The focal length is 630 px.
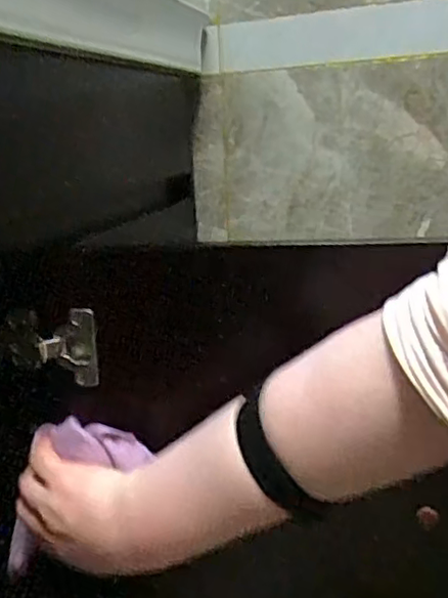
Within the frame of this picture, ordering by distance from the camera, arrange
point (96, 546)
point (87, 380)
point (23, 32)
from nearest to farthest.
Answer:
point (23, 32) < point (96, 546) < point (87, 380)

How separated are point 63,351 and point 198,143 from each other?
383mm

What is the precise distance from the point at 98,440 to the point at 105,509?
6.6cm

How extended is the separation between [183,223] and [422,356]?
0.496 meters

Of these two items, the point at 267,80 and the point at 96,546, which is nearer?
the point at 96,546

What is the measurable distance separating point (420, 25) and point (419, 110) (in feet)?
0.326

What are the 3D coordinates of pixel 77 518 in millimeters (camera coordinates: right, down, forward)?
(-100, 148, 439)

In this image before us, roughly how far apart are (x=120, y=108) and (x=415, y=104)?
332mm

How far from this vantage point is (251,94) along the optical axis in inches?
29.74

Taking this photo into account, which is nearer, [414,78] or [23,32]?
[23,32]

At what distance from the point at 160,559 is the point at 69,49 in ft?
1.188

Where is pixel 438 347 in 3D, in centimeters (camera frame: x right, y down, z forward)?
(9.4, 2.1, 29.2)

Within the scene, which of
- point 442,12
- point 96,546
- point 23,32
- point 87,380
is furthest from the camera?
point 442,12

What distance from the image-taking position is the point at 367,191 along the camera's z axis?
0.750m

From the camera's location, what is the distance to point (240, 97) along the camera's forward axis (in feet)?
2.490

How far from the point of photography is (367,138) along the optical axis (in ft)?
2.399

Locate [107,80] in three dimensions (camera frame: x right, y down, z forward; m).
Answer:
(-0.127, -0.240, 0.666)

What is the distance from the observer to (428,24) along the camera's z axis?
70.6 centimetres

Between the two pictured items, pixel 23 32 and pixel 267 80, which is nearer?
pixel 23 32

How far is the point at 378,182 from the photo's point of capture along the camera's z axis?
2.439 ft

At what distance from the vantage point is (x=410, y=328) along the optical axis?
302 millimetres

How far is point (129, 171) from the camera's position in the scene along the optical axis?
0.704m

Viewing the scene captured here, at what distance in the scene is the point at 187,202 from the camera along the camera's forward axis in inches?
30.67
